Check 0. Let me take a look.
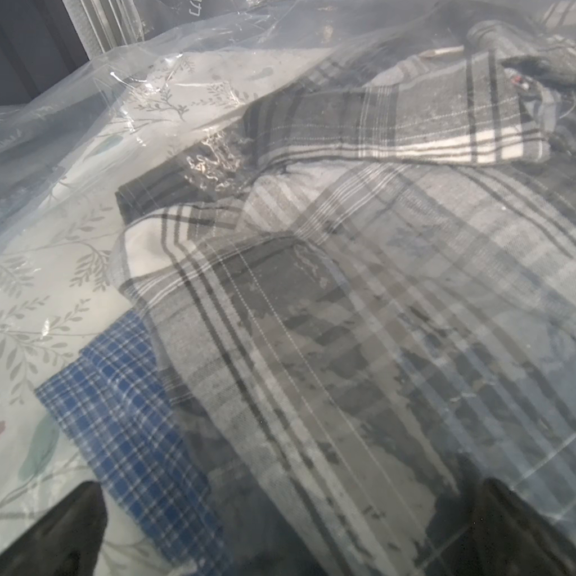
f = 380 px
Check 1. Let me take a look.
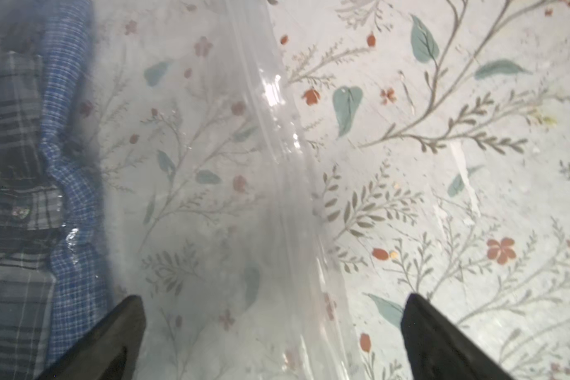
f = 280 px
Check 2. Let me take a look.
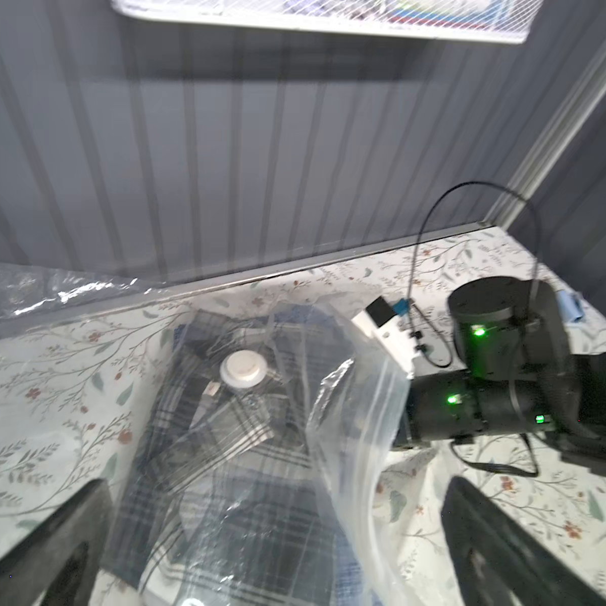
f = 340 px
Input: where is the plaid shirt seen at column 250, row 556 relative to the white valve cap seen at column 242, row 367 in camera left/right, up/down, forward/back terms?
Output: right 0.6 inches, then down 5.6 inches, then back 3.4 inches
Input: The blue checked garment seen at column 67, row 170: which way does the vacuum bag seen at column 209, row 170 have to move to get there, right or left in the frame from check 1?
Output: left
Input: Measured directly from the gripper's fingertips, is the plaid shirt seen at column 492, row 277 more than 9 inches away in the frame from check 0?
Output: no
